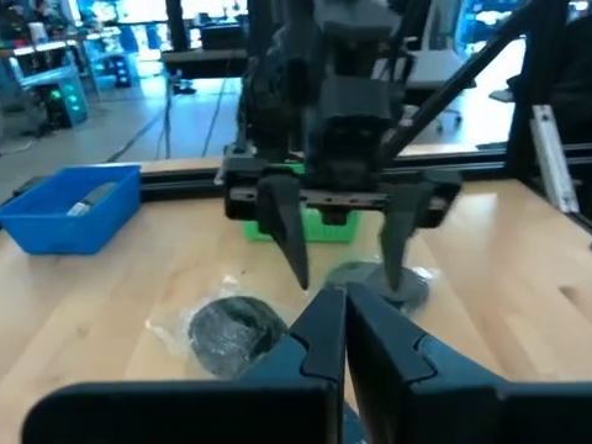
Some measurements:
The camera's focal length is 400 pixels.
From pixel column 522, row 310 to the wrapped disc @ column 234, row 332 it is 9.8 inches.
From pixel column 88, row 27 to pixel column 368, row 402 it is 221.3 inches.
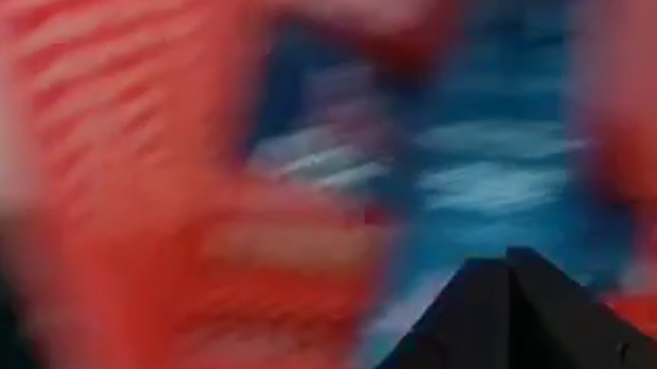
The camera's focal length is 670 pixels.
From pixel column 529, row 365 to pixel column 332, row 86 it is 3.9 inches.
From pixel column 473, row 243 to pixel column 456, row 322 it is 3.6 inches.
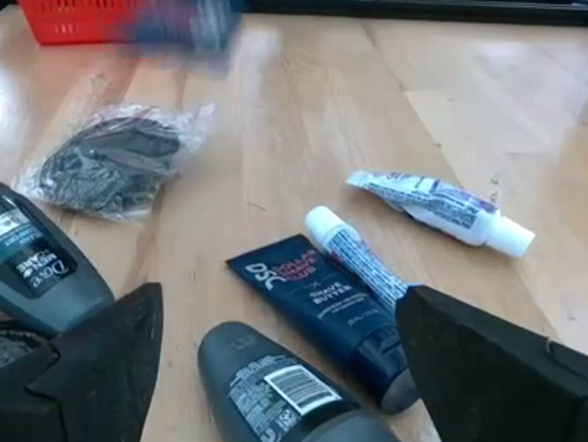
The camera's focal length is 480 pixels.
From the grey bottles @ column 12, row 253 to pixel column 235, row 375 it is 4.1 inches.
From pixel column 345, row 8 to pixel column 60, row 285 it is 20.0 inches.
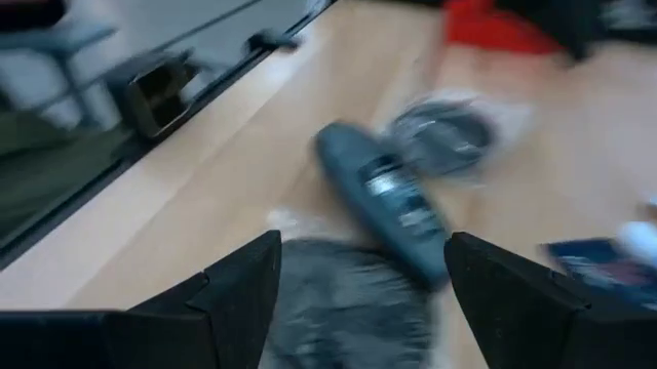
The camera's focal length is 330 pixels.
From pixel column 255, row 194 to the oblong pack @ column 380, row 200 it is 3.4 inches.
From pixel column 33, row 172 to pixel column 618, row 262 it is 14.1 inches.
